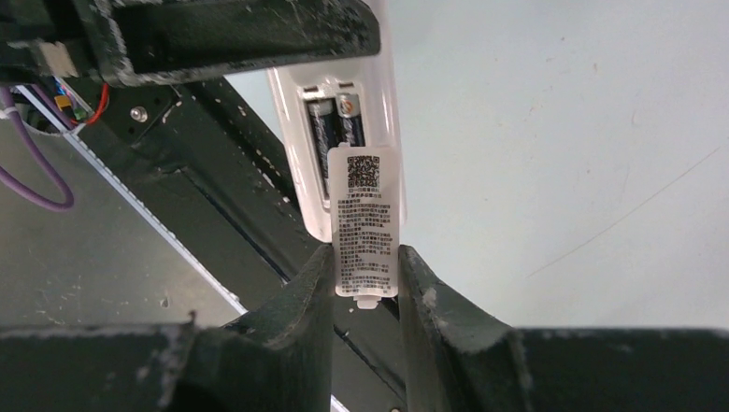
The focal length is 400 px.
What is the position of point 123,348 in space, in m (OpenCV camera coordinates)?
(-0.020, 0.012, 0.034)

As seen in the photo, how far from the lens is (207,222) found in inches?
15.68

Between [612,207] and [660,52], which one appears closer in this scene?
[660,52]

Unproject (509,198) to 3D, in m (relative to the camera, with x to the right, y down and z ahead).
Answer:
(0.130, -0.007, 0.359)

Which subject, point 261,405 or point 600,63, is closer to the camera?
point 261,405

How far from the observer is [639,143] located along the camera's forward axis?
332mm

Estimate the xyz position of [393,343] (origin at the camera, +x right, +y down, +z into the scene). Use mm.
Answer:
(31, 142, 415)

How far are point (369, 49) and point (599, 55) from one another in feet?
0.885

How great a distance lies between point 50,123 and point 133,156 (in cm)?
8.9

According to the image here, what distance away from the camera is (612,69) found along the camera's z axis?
1.046 feet

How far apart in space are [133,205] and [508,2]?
392mm

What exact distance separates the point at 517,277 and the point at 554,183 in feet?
0.310

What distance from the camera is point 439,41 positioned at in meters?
0.329

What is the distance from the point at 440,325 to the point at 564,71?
320mm

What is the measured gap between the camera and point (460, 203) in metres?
0.365

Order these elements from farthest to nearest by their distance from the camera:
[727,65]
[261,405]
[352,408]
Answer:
[352,408], [727,65], [261,405]

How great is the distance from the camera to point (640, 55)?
31.4 centimetres

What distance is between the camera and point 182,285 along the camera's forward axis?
42.3 cm

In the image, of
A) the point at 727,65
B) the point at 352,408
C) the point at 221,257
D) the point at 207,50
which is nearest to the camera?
the point at 207,50

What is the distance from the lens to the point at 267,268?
1.329 ft

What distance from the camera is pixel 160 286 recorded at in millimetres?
427

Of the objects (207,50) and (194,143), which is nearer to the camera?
(207,50)

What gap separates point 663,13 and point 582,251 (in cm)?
20.2
